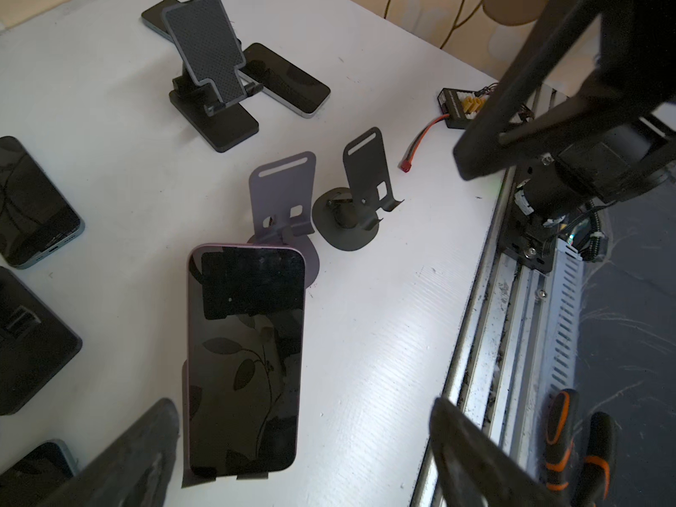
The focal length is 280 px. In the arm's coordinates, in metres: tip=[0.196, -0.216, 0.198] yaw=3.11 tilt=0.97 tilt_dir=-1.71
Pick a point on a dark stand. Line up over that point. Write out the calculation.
Dark stand: at (344, 210)
Going straight down, the gripper lands at: (282, 411)
Gap right in the image: about 0.075 m
Gap up in the image: about 0.205 m
Image right, in the arm's axes = (cos(yaw), sin(yaw)) = (cos(3.11), sin(3.11)) = (-1.000, 0.032)
Image up, in the arm's axes = (-sin(yaw), cos(yaw)) = (-0.032, -1.000)
Move = gap right * image right + gap up * image up = 0.075 * (-1.000, 0.032) + 0.205 * (-0.032, -1.000) = (-0.082, -0.203) m
New position = tip + move = (0.196, -0.216) + (-0.082, -0.203) = (0.114, -0.419) m
Distance to move = sqrt((-0.082)^2 + (-0.203)^2) = 0.219 m
Lined up to begin with (within 0.02 m)? 0.219 >= 0.02, so no
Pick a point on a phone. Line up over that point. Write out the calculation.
Phone: at (25, 217)
Going straight down, the gripper lands at: (282, 411)
Gap right in the image: about -0.261 m
Gap up in the image: about 0.164 m
Image right, in the arm's axes = (cos(yaw), sin(yaw)) = (cos(3.11), sin(3.11)) = (-1.000, 0.032)
Image up, in the arm's axes = (-sin(yaw), cos(yaw)) = (-0.032, -1.000)
Move = gap right * image right + gap up * image up = -0.261 * (-1.000, 0.032) + 0.164 * (-0.032, -1.000) = (0.256, -0.172) m
New position = tip + move = (0.196, -0.216) + (0.256, -0.172) = (0.452, -0.388) m
Distance to move = sqrt(0.256^2 + (-0.172)^2) = 0.308 m
Lined up to begin with (within 0.02 m)? 0.308 >= 0.02, so no
